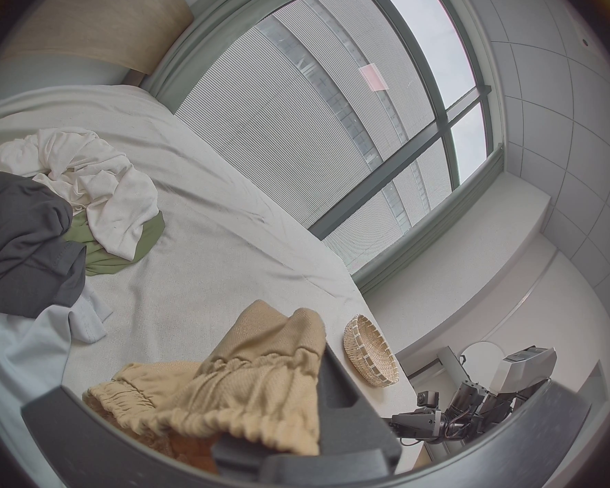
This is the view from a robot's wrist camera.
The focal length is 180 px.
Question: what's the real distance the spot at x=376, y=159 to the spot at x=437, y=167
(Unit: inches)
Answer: 28.3 inches

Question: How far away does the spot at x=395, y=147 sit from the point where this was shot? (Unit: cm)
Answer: 130.2 centimeters

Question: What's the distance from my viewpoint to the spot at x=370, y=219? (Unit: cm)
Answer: 153.6 centimeters

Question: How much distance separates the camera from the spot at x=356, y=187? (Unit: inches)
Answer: 56.3 inches

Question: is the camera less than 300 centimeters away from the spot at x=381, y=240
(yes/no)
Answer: yes

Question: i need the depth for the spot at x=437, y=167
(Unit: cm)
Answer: 142.3 centimeters

